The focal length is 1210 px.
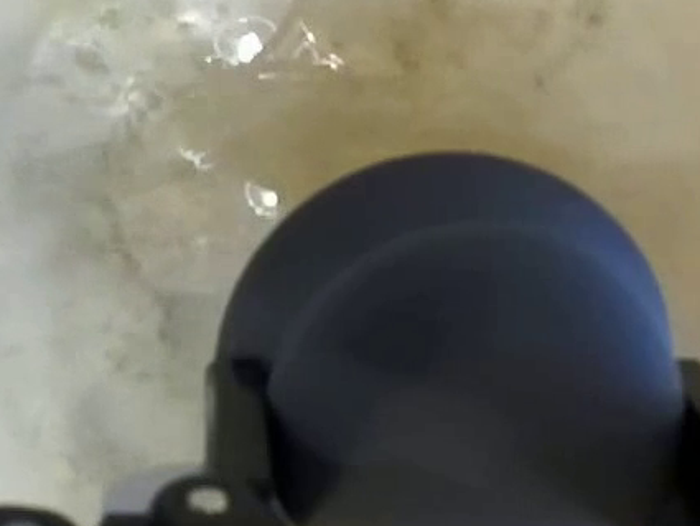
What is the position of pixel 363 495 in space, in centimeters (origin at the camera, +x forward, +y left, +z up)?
(15.1, -0.2, -2.9)

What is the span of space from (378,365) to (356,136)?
116mm

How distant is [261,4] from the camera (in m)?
0.258

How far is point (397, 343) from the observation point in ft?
0.495

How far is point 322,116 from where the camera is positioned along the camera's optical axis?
0.260 m

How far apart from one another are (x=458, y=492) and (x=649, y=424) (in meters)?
0.025

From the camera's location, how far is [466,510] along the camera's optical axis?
0.496 ft

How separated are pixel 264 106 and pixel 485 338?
0.400ft

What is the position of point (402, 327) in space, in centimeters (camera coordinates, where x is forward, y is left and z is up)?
(15.1, -0.6, -0.8)

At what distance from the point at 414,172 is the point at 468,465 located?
0.131 ft

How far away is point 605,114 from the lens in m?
0.261

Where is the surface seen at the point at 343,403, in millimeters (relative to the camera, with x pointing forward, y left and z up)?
(151, 1, -18)

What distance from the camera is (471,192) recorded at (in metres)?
0.159

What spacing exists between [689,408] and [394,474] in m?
0.038

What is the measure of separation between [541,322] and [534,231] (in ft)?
0.037

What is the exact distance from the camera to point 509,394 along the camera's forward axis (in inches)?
5.93

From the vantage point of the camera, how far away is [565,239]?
154 mm

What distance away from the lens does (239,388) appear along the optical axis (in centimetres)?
15.3
